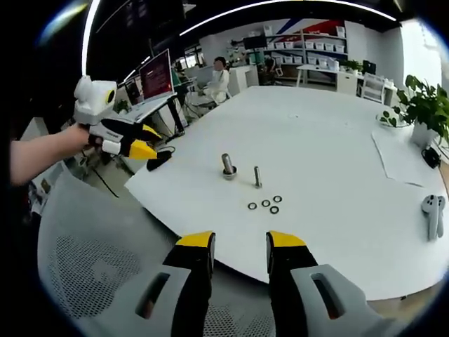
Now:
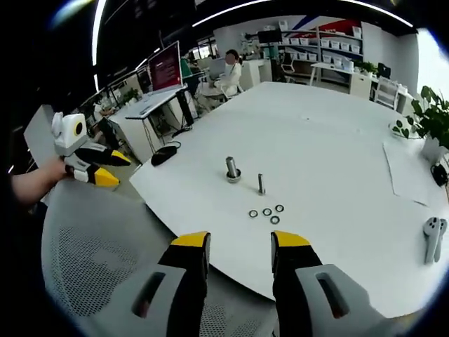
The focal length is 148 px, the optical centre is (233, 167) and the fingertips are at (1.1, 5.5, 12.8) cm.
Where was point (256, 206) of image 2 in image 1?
[254, 198]
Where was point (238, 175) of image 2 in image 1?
[234, 172]
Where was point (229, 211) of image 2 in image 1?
[227, 206]
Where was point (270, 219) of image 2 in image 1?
[269, 209]
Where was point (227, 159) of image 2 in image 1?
[223, 155]
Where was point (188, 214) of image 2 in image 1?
[187, 213]
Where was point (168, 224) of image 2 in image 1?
[168, 224]
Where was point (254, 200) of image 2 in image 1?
[251, 193]
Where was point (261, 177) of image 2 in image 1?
[257, 169]
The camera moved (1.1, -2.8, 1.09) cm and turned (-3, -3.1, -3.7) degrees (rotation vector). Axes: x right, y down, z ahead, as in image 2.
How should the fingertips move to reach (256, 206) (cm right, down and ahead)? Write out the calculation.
Same point in image 1: (254, 198)
Lens distortion: small
With the camera's turn undone = (254, 198) rotated by (3, 3.1, 3.7) degrees = (260, 192)
Parallax in y = 192 − 206 = -14 px
Pixels from centre = 192 − 167 = 25 px
Depth = (focal length × move down − pixels from centre × move ahead) / parallax = (148 × (-2.8) − 25 × 1.09) / (-14) = (-414.4 − 27.25) / (-14) = -441.65 / (-14) = 31.5 cm
Right of the camera ≈ 5.1 cm
Down from the camera ≈ 8.4 cm
Offset = (right, down, depth) − fingertips = (5.1, 8.4, 31.5) − (1.1, 5.5, 12.8) = (4.0, 2.9, 18.7) cm
If I closed now, would that point be between the fingertips? no
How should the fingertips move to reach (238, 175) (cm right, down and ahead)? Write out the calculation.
Same point in image 1: (234, 172)
Lens distortion: too large to triangulate
Depth ≈ 36.5 cm
Right of the camera ≈ 1.4 cm
Down from the camera ≈ 2.0 cm
Offset = (right, down, depth) − fingertips = (1.4, 2.0, 36.5) − (1.1, 5.5, 12.8) = (0.3, -3.5, 23.7) cm
If I closed now, would that point be between the fingertips? no
